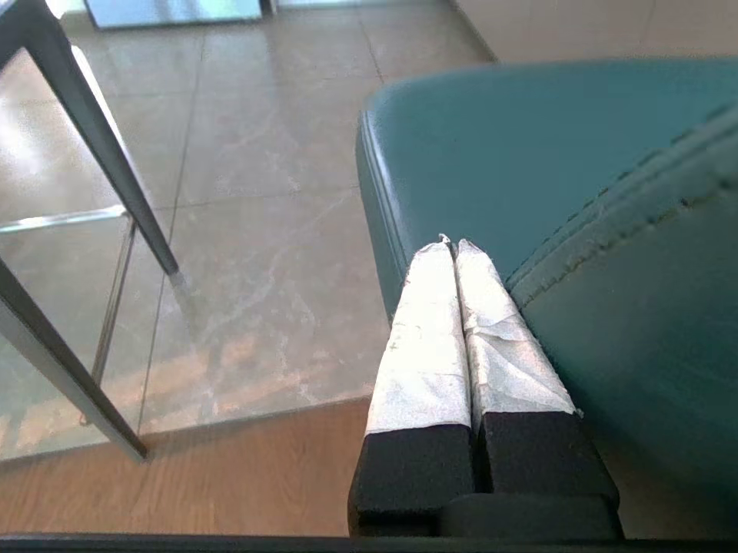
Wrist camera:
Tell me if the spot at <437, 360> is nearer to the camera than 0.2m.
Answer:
yes
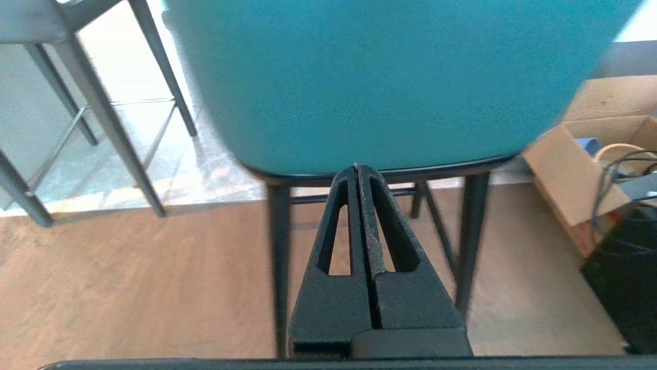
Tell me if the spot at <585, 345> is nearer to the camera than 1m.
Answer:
yes
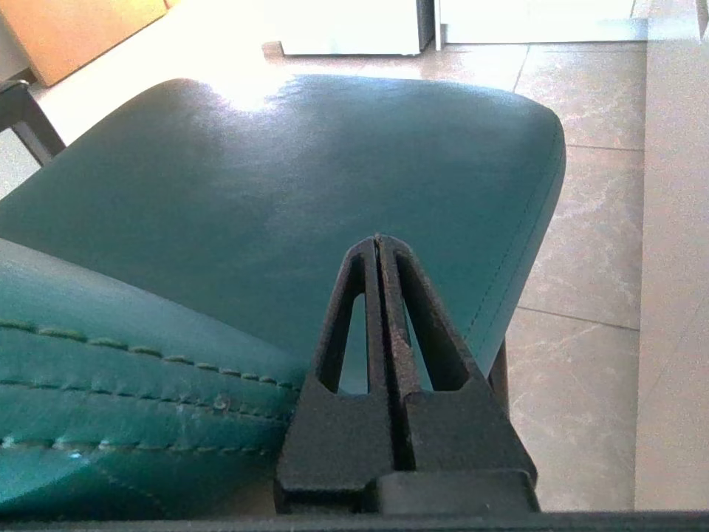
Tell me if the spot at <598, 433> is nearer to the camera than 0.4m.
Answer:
no
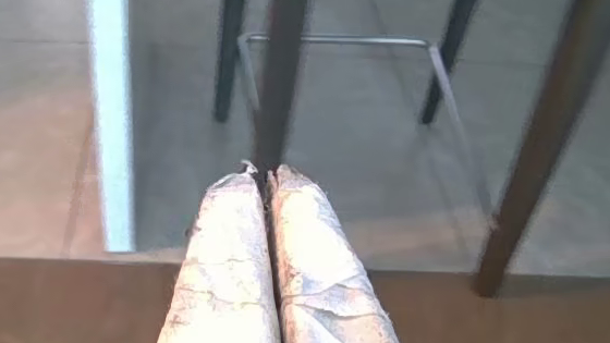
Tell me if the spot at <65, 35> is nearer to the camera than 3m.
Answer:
yes
